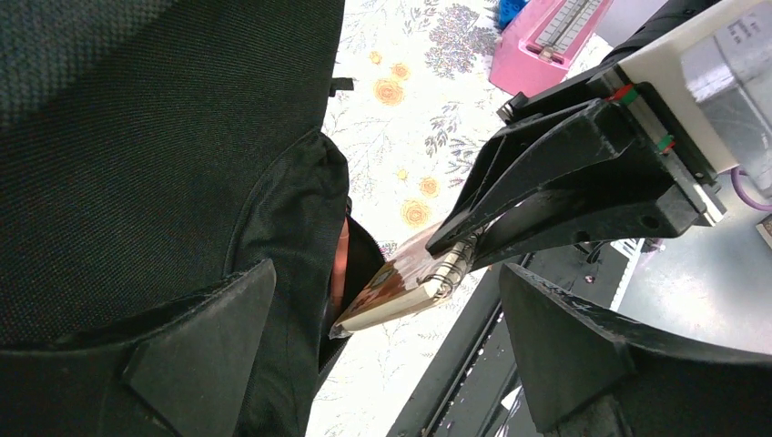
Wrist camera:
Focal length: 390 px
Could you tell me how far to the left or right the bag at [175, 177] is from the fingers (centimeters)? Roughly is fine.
For the bag at [175, 177]: 9 centimeters left.
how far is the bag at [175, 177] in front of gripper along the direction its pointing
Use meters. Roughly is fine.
0.04 meters more.
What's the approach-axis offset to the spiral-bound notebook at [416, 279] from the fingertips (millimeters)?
Estimated 28 millimeters.
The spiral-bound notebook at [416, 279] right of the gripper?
Yes.
